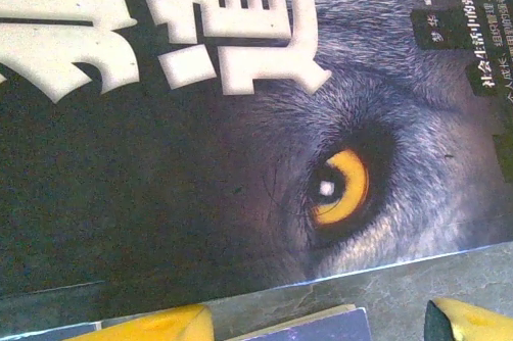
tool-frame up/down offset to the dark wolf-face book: Up by 3.6 cm.
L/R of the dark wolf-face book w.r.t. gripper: Left.
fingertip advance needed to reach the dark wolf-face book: 1.4 cm.
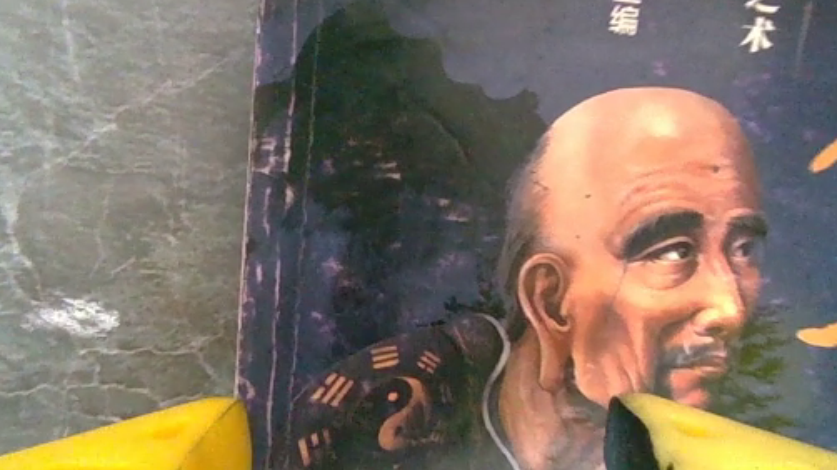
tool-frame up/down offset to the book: Up by 3.7 cm.
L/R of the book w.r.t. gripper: Right.
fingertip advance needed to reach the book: 2.2 cm.
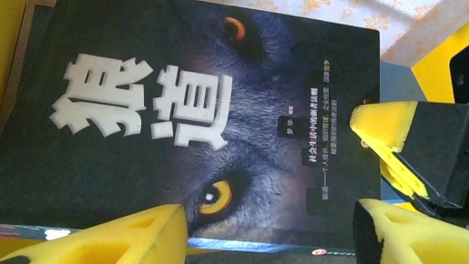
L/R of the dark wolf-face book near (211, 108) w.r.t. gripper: Left.
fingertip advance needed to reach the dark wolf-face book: 11.7 cm.
